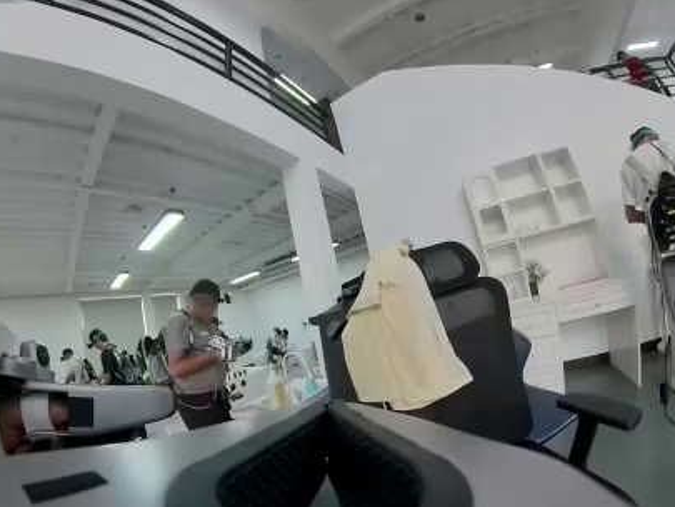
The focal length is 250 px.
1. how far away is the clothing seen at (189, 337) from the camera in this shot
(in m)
1.400 m.
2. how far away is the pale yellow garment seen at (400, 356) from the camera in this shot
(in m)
0.656 m.
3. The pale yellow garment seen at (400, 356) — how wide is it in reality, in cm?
30.0 cm.
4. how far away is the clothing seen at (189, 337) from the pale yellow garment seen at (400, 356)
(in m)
1.297 m.
